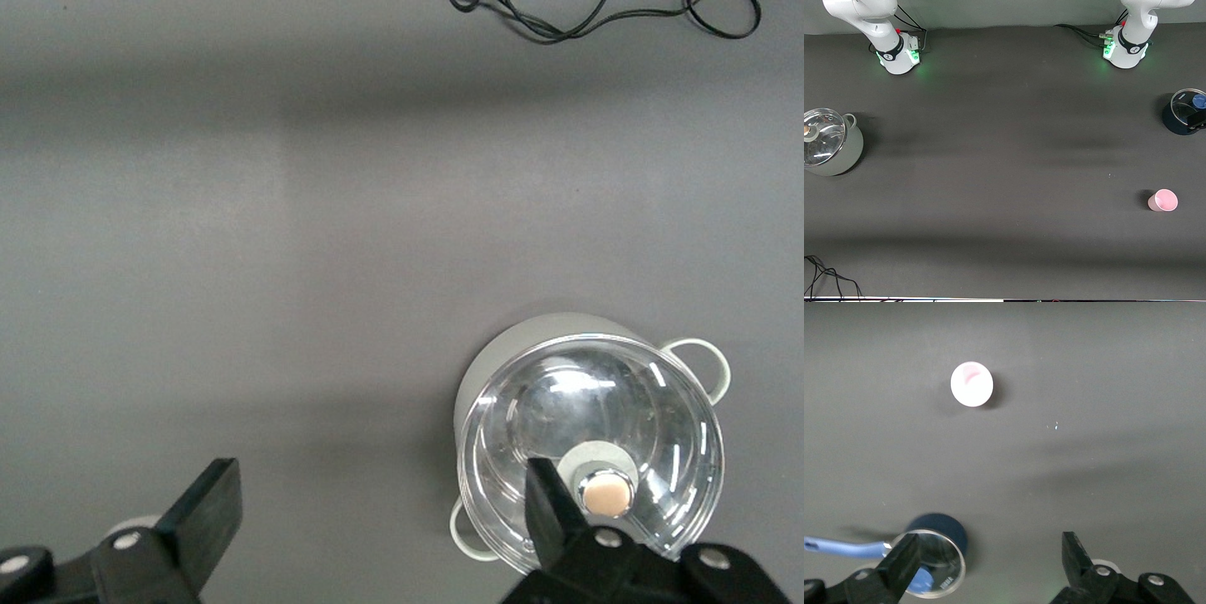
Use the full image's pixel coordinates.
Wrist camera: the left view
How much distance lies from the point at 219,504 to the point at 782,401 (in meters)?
0.64

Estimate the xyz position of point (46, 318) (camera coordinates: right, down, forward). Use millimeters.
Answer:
(-464, 19, 621)

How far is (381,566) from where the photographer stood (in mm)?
618

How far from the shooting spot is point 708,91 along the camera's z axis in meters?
0.53

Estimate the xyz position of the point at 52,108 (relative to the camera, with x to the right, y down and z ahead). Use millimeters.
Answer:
(-431, -240, 590)

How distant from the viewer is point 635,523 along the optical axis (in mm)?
463

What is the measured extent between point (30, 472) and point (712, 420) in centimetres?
81.4

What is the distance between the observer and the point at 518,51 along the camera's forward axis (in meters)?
0.54

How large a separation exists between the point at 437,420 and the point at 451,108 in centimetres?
36.5

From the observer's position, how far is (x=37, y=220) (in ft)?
1.99

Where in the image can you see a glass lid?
(590, 449)

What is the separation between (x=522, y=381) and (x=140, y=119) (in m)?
0.55

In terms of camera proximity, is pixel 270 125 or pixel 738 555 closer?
pixel 738 555

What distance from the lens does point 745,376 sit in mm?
553

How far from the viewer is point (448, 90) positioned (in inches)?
21.58

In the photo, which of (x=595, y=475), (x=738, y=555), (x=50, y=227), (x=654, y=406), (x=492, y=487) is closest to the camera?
(x=738, y=555)

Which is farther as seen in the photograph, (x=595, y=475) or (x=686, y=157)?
(x=686, y=157)

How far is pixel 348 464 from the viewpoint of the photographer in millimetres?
607
